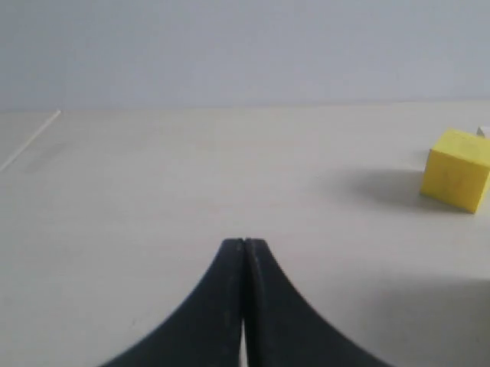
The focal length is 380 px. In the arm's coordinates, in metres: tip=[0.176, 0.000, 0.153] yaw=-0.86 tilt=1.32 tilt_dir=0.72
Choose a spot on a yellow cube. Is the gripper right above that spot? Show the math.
Yellow cube: pixel (456, 180)
Spot straight below the gripper: below the picture
Gap right in the picture ≈ 0.219 m
Gap up in the picture ≈ 0.245 m
Picture right, in the arm's axes = (cos(yaw), sin(yaw)) = (cos(-0.86), sin(-0.86)) = (0.652, -0.758)
Picture up, in the arm's axes = (-sin(yaw), cos(yaw)) = (0.758, 0.652)
Move = gap right × picture right + gap up × picture up = 0.219 × (0.652, -0.758) + 0.245 × (0.758, 0.652) = (0.328, -0.006) m
Goal = tip + move = (0.176, 0.000) + (0.328, -0.006) = (0.504, -0.006) m
Length of the move = √(0.328² + (-0.006)²) = 0.328 m
Lined up (within 0.02 m)? 0.328 ≥ 0.02, so no
